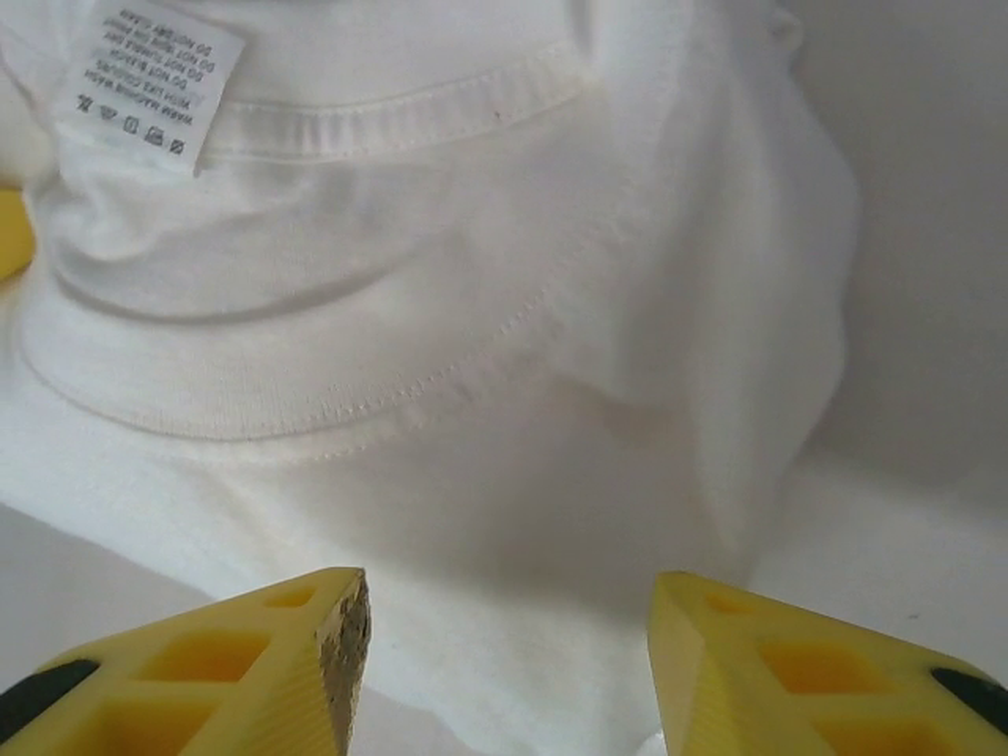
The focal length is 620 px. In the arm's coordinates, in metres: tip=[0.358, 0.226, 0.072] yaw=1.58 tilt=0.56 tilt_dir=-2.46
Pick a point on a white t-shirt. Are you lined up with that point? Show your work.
White t-shirt: at (473, 394)
Spot straight below the gripper: (573, 535)
Offset right in the picture ≈ -0.022 m
Offset up in the picture ≈ 0.029 m
Picture right, in the arm's axes = (cos(yaw), sin(yaw)) = (cos(1.58), sin(1.58)) = (-0.009, 1.000)
Picture up, in the arm's axes = (-sin(yaw), cos(yaw)) = (-1.000, -0.009)
Move = offset right × picture right + offset up × picture up = -0.022 × (-0.009, 1.000) + 0.029 × (-1.000, -0.009) = (-0.029, -0.022) m
New position = tip + move = (0.358, 0.226) + (-0.029, -0.022) = (0.329, 0.204) m
Distance to move = √((-0.029)² + (-0.022)²) = 0.036 m
Lined up (within 0.02 m)? 0.036 ≥ 0.02, so no
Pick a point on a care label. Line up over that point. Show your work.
Care label: at (150, 79)
Spot straight below the gripper: (573, 535)
Offset right in the picture ≈ -0.114 m
Offset up in the picture ≈ 0.109 m
Picture right, in the arm's axes = (cos(yaw), sin(yaw)) = (cos(1.58), sin(1.58)) = (-0.009, 1.000)
Picture up, in the arm's axes = (-sin(yaw), cos(yaw)) = (-1.000, -0.009)
Move = offset right × picture right + offset up × picture up = -0.114 × (-0.009, 1.000) + 0.109 × (-1.000, -0.009) = (-0.108, -0.115) m
New position = tip + move = (0.358, 0.226) + (-0.108, -0.115) = (0.250, 0.111) m
Distance to move = √((-0.108)² + (-0.115)²) = 0.158 m
Lined up already (within 0.02 m)? 0.158 ≥ 0.02, so no
